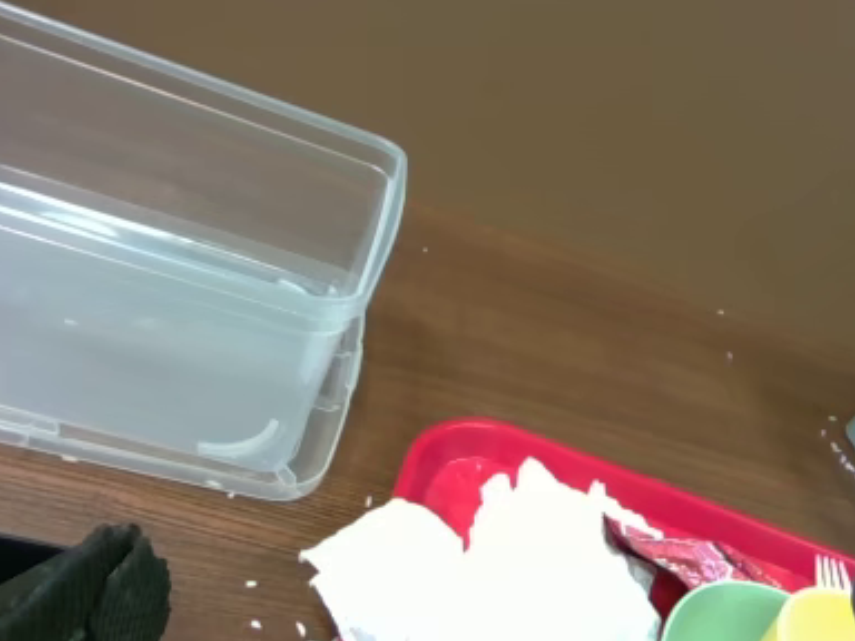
the green bowl seen at (724, 613) left-right relation to gripper: Right.
the green bowl seen at (724, 613) distance along gripper axis: 14 cm.
